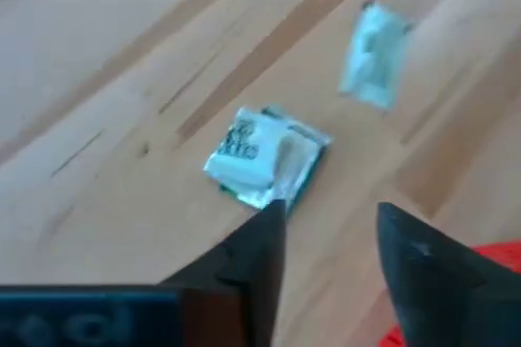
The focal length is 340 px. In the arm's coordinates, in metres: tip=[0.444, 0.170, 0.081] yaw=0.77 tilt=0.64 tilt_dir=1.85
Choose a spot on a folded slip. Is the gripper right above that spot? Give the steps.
Folded slip: at (264, 158)
Going straight down, the gripper lands at: (278, 224)
Offset right in the image ≈ -0.010 m
Offset up in the image ≈ 0.033 m
Image right, in the arm's axes = (cos(yaw), sin(yaw)) = (cos(0.77), sin(0.77)) = (0.718, 0.696)
Image up, in the arm's axes = (-sin(yaw), cos(yaw)) = (-0.696, 0.718)
Move = offset right · image right + offset up · image up = -0.010 · (0.718, 0.696) + 0.033 · (-0.696, 0.718) = (-0.030, 0.017) m
New position = tip + move = (0.444, 0.170) + (-0.030, 0.017) = (0.414, 0.187) m
Distance to move = √((-0.030)² + 0.017²) = 0.034 m
Lined up (within 0.02 m)? 0.034 ≥ 0.02, so no
